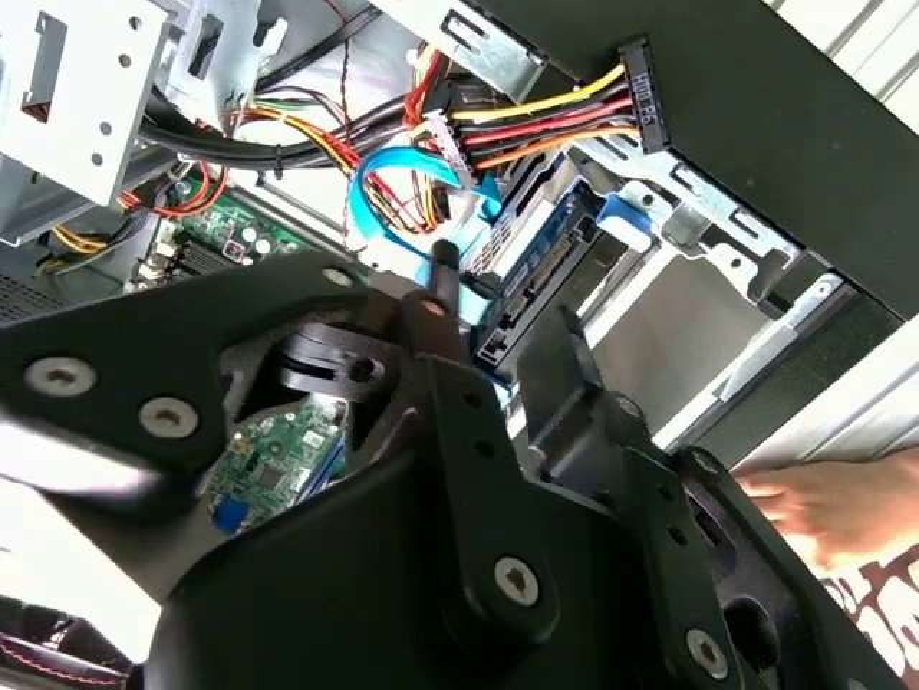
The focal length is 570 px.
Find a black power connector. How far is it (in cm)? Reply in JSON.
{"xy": [642, 95], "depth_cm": 12.6}
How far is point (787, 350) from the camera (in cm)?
17.8
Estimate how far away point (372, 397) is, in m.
0.112
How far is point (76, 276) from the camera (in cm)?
34.4
